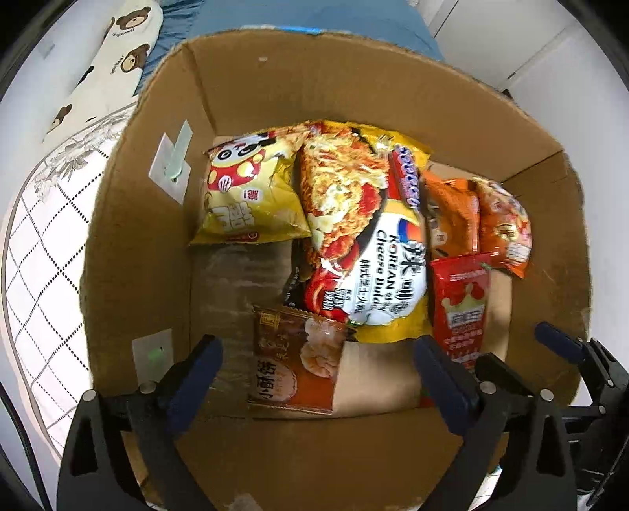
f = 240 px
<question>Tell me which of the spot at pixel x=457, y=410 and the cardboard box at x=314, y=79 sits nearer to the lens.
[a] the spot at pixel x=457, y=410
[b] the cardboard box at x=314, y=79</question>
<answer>a</answer>
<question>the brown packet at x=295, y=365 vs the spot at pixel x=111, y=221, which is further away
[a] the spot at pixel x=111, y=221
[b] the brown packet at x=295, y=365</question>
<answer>b</answer>
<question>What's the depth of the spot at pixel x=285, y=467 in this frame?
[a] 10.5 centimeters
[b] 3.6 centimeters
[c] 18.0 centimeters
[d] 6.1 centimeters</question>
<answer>a</answer>
